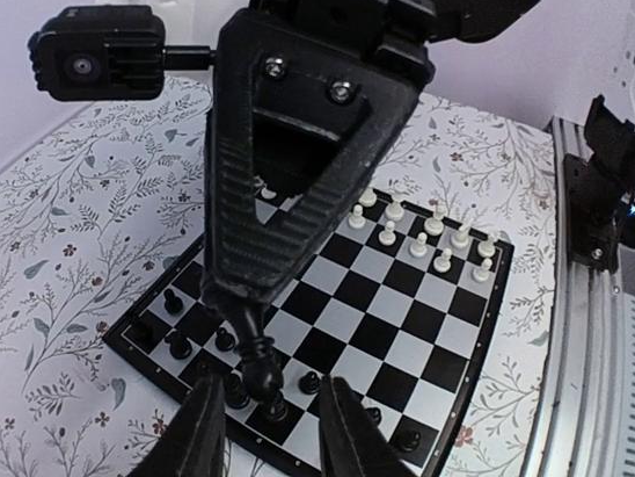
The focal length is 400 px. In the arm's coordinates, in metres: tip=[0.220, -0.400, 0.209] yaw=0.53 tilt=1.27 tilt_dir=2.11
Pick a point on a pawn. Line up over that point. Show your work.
Pawn: pixel (386, 238)
Where the gripper would land: (272, 393)
Error right in the picture ~ 0.100 m
Error up in the picture ~ 0.200 m
Picture right, in the arm's axes = (cos(yaw), sin(yaw)) = (cos(0.53), sin(0.53)) = (0.863, 0.506)
Picture up, in the arm's axes = (-sin(yaw), cos(yaw)) = (-0.506, 0.863)
Move = error right * picture right + error up * picture up = 0.100 * (0.863, 0.506) + 0.200 * (-0.506, 0.863) = (-0.015, 0.223) m
Goal = tip + move = (0.220, -0.400) + (-0.015, 0.223) = (0.205, -0.177) m
Distance to move = sqrt((-0.015)**2 + 0.223**2) = 0.224 m
Lined up to begin with (within 0.02 m)? 0.224 >= 0.02, so no
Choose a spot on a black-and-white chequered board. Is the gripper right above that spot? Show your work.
Black-and-white chequered board: pixel (371, 317)
Where the gripper would land: (272, 393)
Error right in the picture ~ 0.074 m
Error up in the picture ~ 0.121 m
Picture right, in the arm's axes = (cos(yaw), sin(yaw)) = (cos(0.53), sin(0.53)) = (0.863, 0.506)
Picture up, in the arm's axes = (-sin(yaw), cos(yaw)) = (-0.506, 0.863)
Move = error right * picture right + error up * picture up = 0.074 * (0.863, 0.506) + 0.121 * (-0.506, 0.863) = (0.003, 0.142) m
Goal = tip + move = (0.220, -0.400) + (0.003, 0.142) = (0.223, -0.258) m
Distance to move = sqrt(0.003**2 + 0.142**2) = 0.142 m
Lined up (within 0.02 m)? 0.142 >= 0.02, so no
